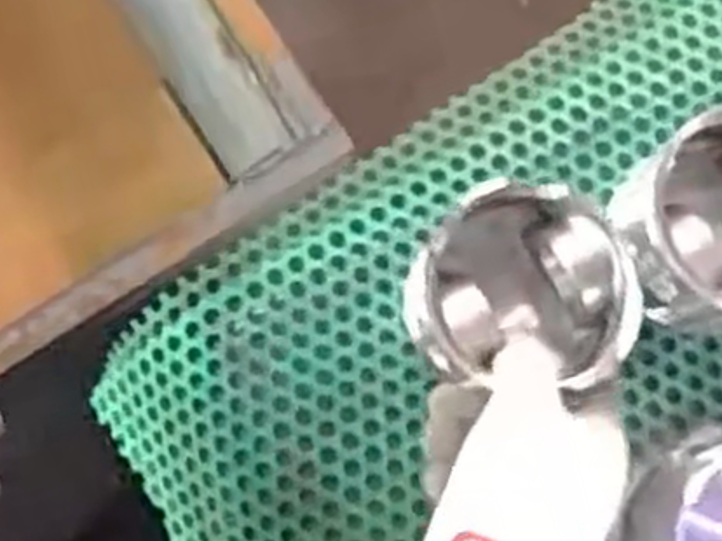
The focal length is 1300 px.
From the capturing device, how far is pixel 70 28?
1.197 meters

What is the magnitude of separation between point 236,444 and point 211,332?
0.177ft

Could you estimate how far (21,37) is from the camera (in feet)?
3.906

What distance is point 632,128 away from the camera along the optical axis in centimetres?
65.4

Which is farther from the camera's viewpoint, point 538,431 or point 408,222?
point 408,222

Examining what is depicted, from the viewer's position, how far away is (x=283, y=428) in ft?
2.041

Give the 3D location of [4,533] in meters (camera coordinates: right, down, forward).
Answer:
(-0.351, 0.258, 1.294)

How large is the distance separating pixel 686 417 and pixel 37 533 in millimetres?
843

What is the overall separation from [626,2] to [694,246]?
0.541ft

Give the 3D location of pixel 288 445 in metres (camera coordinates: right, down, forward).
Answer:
(-0.034, 0.082, 0.621)

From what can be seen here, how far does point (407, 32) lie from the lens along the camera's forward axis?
5.412 feet

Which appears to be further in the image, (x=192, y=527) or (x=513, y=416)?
(x=192, y=527)

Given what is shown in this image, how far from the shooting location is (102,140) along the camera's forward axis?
1.163 m

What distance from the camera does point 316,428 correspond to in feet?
2.045

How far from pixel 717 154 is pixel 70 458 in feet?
2.865

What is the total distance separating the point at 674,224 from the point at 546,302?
0.068 metres

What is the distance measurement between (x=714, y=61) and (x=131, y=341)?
32.4 cm

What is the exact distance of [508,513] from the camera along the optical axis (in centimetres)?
52.1

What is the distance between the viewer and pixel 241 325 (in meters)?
0.627

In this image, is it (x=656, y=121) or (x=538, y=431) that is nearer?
(x=538, y=431)

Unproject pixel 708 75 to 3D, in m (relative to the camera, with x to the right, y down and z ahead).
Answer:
(0.176, -0.099, 0.662)
